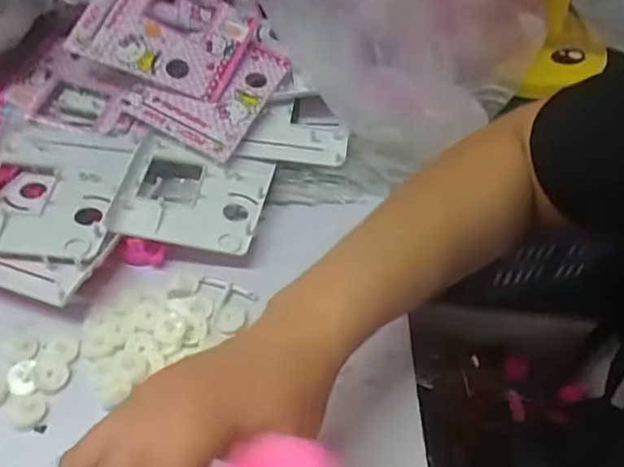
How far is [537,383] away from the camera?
1.058 meters

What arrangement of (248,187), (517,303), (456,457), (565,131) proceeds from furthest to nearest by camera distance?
(517,303) > (456,457) > (248,187) > (565,131)

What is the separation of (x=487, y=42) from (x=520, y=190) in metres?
0.362

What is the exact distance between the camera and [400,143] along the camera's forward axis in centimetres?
49.4

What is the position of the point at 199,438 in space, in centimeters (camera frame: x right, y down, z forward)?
(-4.3, 7.8, 21.7)

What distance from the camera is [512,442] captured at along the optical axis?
2.946ft

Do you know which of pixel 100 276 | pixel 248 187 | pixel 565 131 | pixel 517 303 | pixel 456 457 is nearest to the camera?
pixel 565 131

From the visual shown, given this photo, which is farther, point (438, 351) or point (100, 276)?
point (438, 351)

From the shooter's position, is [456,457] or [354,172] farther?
[456,457]

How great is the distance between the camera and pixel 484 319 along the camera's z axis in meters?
1.029

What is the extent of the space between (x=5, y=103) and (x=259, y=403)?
440 millimetres

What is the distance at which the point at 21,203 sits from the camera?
0.469 meters

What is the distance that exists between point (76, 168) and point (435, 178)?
0.999 feet

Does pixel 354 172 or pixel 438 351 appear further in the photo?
pixel 438 351

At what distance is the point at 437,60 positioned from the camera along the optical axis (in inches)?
23.03

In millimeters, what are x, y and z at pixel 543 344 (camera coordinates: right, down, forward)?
(424, 204, 1046)

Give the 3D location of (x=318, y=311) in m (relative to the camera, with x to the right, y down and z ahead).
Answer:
(0.003, 0.038, 0.281)

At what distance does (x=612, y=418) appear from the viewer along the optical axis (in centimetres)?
88.5

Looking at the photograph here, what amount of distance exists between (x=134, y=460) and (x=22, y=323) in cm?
23.9

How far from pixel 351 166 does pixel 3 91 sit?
1.085 ft

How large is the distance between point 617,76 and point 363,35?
0.240 m

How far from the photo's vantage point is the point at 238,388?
23.3 centimetres

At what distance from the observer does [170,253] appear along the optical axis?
45.0 cm
